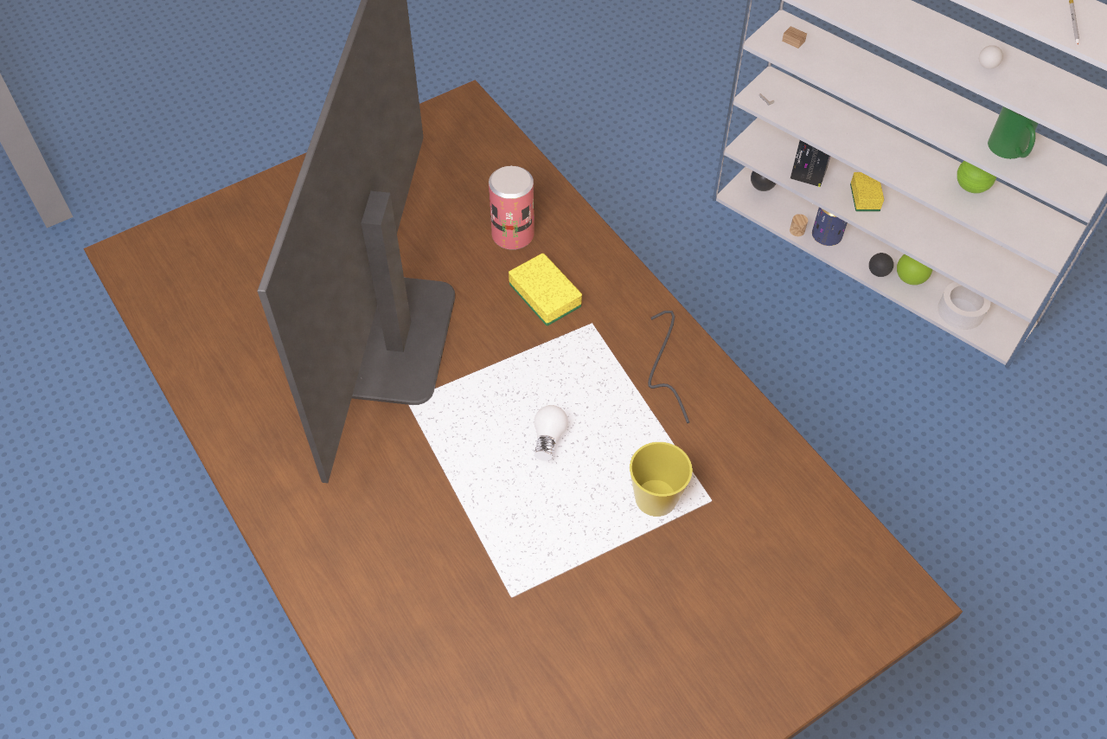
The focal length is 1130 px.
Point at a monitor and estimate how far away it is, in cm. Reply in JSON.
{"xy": [356, 245], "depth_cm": 139.2}
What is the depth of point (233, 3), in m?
3.234
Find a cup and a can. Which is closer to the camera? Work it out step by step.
Cup: pixel (659, 477), depth ≈ 150.0 cm
Can: pixel (511, 207), depth ≈ 166.0 cm
Comparison: 150.0 < 166.0
Answer: cup
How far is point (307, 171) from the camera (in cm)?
116.1
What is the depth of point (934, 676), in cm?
211.6
